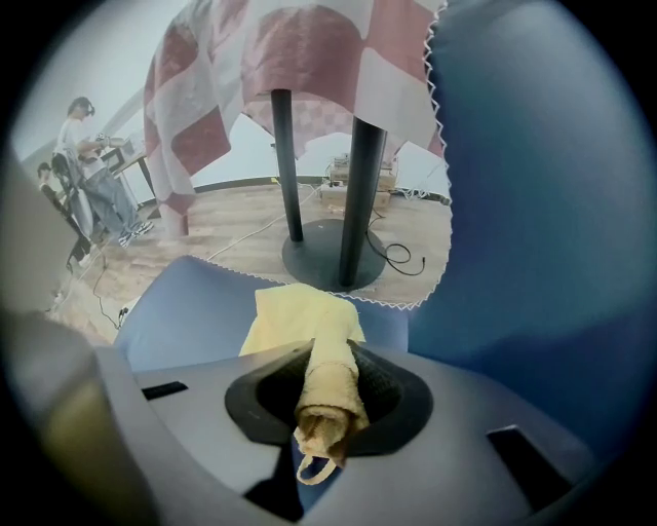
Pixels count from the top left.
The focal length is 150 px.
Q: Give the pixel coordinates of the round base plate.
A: x=329, y=263
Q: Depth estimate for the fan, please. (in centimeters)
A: not visible
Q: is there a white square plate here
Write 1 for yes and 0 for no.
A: 0
